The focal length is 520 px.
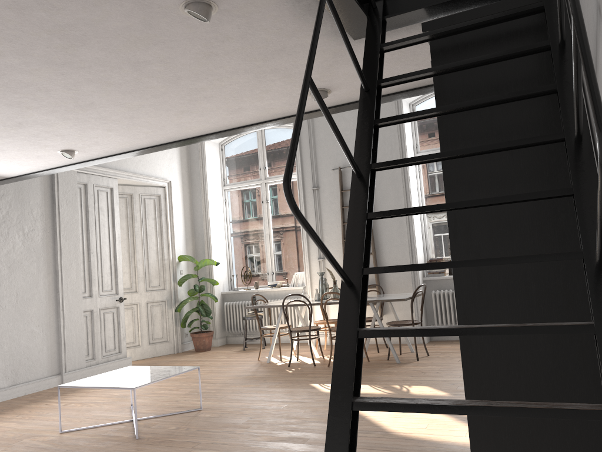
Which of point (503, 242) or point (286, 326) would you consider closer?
point (503, 242)

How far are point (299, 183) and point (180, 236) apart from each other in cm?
232

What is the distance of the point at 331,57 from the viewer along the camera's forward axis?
3.16 metres

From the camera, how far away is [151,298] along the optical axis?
336 inches

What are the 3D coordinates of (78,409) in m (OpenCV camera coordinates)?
(-2.22, 1.79, 5.21)

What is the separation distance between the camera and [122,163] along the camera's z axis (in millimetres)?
8041

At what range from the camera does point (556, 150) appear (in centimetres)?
233

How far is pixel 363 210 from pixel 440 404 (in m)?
0.79

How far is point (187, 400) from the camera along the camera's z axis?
205 inches

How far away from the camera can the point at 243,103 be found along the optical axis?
386 centimetres

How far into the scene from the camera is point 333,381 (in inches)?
69.3

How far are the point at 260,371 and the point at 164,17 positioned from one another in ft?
15.8

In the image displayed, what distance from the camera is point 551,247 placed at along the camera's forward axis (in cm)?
233

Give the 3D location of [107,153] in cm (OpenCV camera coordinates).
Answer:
(-185, -74, 499)

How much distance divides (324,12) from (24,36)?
1.50 m

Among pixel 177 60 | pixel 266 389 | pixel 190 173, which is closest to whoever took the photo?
pixel 177 60

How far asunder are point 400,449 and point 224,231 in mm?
6867

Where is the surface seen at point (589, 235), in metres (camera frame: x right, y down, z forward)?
(0.91, 0.02, 1.65)

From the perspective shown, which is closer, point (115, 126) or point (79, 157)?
point (115, 126)

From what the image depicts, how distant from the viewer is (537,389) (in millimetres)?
2327

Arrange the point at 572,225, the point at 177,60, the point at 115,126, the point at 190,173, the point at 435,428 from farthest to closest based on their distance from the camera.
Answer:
1. the point at 190,173
2. the point at 115,126
3. the point at 435,428
4. the point at 177,60
5. the point at 572,225

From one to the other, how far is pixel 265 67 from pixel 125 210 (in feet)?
19.2
